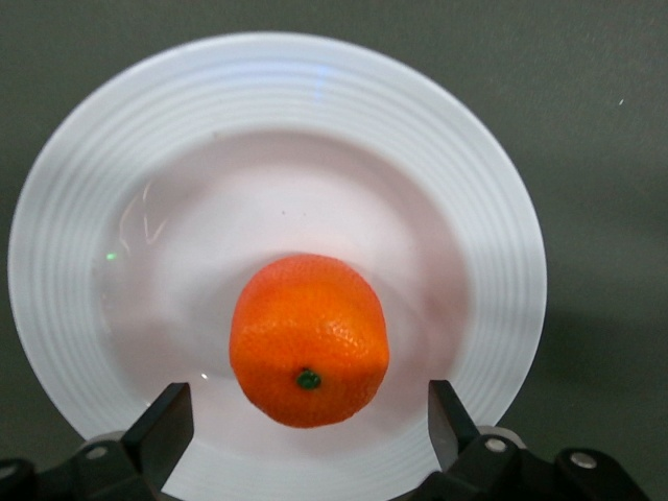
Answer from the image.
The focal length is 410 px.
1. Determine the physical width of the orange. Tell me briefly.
Something like 6.0 cm.
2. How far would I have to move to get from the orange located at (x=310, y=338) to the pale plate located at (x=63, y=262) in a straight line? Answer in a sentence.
I get 10.6 cm.
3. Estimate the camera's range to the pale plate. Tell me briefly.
Roughly 16.1 cm from the viewpoint.
